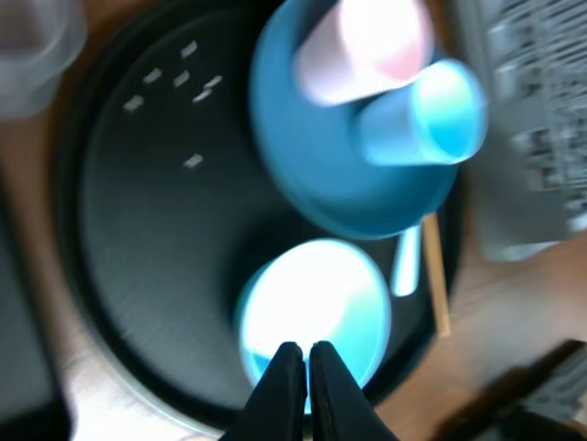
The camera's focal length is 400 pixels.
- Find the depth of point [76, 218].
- 25.1 cm or so.
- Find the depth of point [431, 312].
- 38.8 cm or so.
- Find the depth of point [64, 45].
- 17.0 cm or so.
